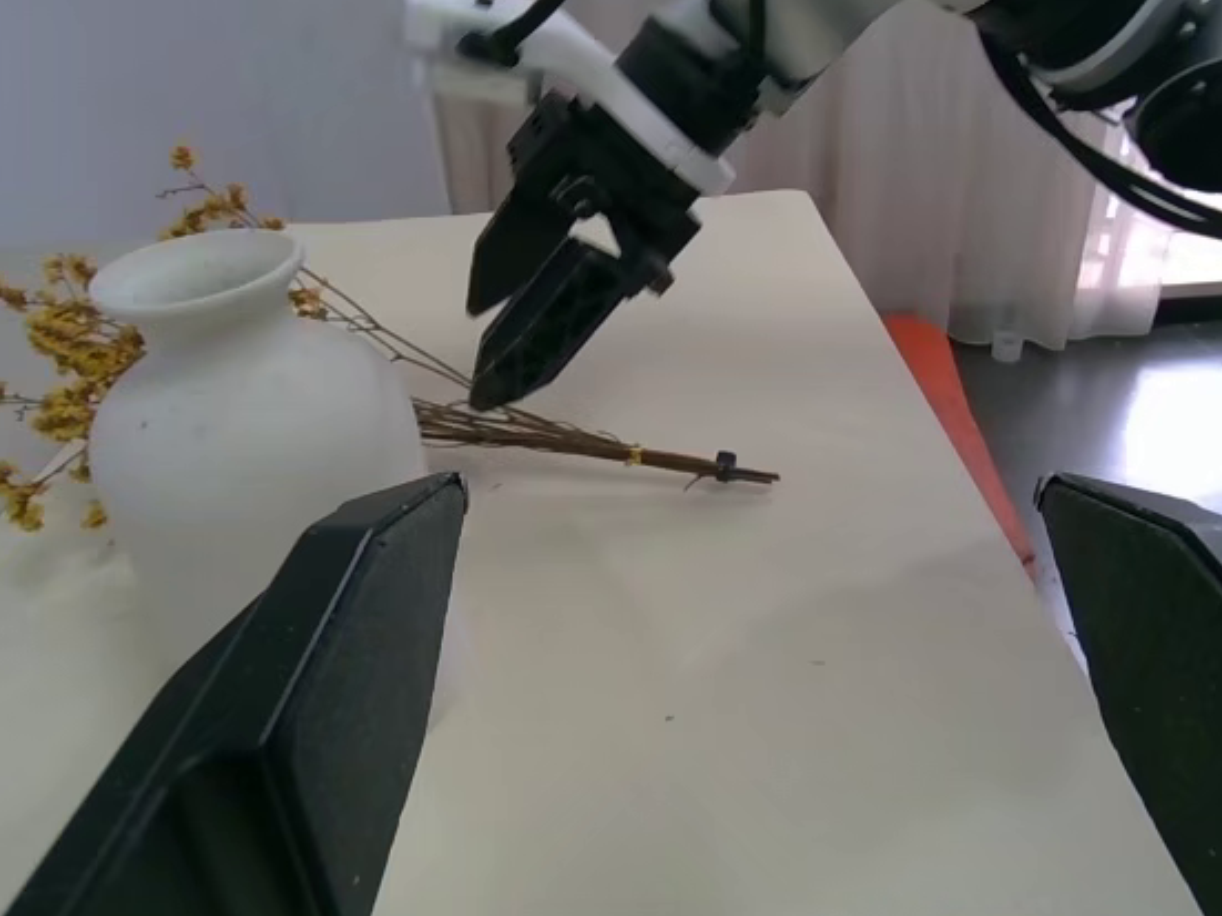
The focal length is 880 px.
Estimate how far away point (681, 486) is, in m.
0.358
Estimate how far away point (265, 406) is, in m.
0.211
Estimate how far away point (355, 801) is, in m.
0.070
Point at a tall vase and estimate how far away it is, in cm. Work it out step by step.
Location: (258, 418)
Endpoints: (96, 486), (377, 354)
Span in pixels = sqrt((377 - 96)**2 + (486 - 354)**2) = 310 px
Real span ~ 7.3 cm
Depth = focal length * real span / span in pixels = 880 * 7.3 / 310 = 20.7 cm
